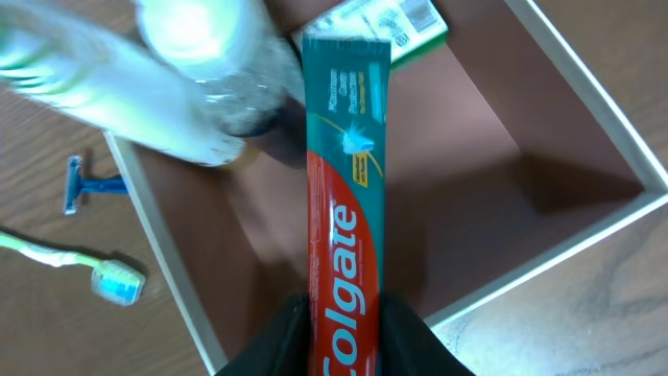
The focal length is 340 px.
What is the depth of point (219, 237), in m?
0.20
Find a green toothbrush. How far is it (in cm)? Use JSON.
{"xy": [117, 281], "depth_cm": 24.4}
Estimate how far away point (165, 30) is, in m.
0.12
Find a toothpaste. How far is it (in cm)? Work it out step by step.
Location: (347, 64)
Opposite edges: (309, 205), (383, 205)
Apparent size = 383 − 309 = 74 px
True size ≈ 1.8 cm
Distance = focal length × true size ÷ apparent size = 340 × 1.8 ÷ 74 = 8.3 cm
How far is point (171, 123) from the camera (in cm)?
15.1
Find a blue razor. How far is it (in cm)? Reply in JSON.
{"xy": [79, 186], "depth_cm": 25.9}
